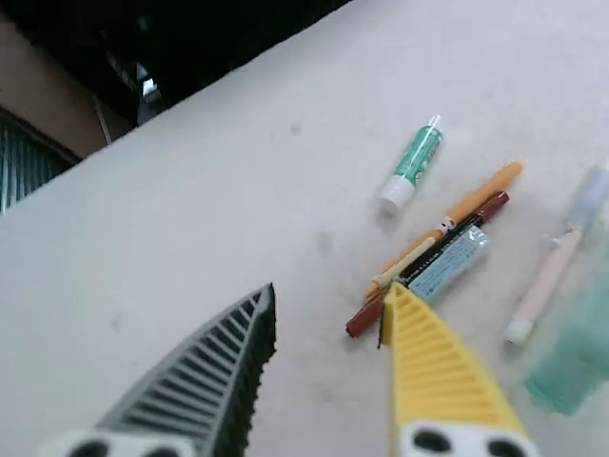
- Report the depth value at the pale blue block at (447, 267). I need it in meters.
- about 0.262 meters
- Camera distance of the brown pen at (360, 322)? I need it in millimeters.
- about 266 millimeters
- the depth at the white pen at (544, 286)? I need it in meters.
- about 0.250 meters
